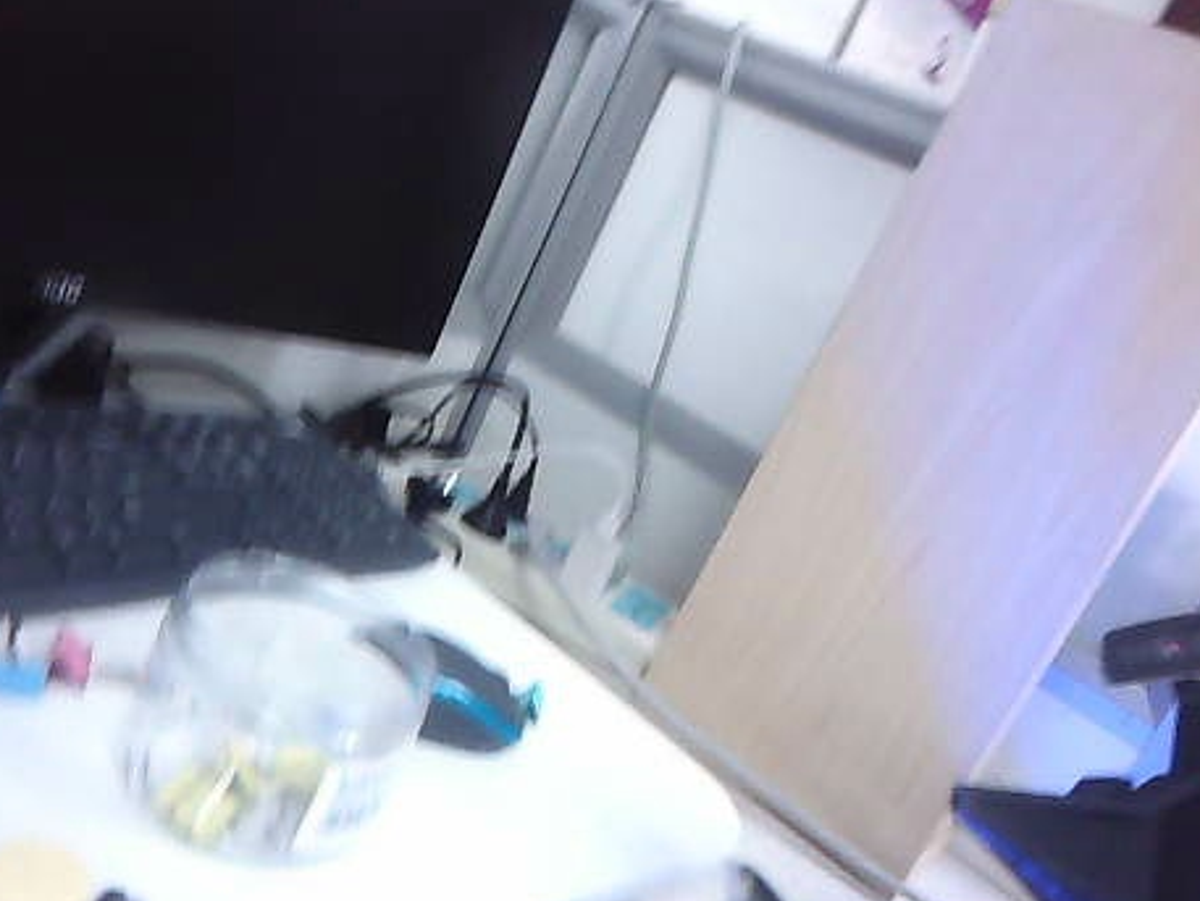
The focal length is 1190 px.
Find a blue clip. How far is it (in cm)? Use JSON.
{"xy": [6, 673], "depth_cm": 42.6}
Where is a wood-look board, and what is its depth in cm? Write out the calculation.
Pixel: (1001, 405)
Edge pixels: (836, 324), (1153, 494)
Size in the image = √((1153 − 836)² + (494 − 324)²) = 360 px
Real size ≈ 20.2 cm
Distance = focal length × real size ÷ size in the image = 1190 × 20.2 ÷ 360 = 66.8 cm
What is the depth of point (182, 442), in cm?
62.6
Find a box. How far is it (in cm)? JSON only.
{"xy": [271, 707], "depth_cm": 38.6}
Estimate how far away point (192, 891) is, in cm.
38.1
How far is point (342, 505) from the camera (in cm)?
66.5
